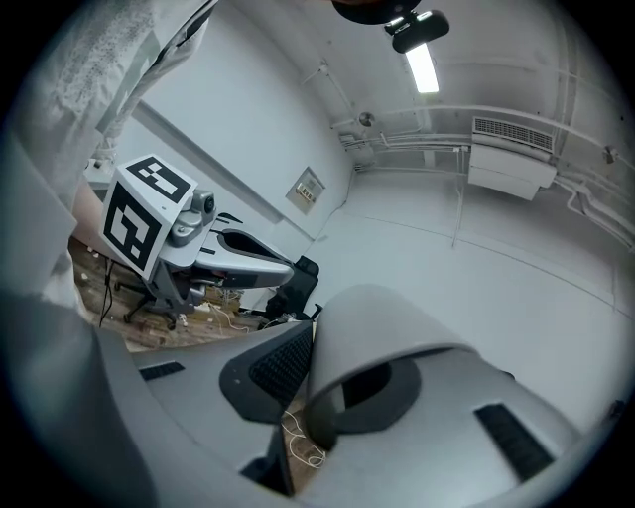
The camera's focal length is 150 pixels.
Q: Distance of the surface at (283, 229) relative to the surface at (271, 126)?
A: 130 cm
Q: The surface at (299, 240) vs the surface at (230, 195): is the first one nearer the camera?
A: no
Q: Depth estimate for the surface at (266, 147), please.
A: 146 cm
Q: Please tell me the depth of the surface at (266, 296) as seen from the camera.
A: 204 cm
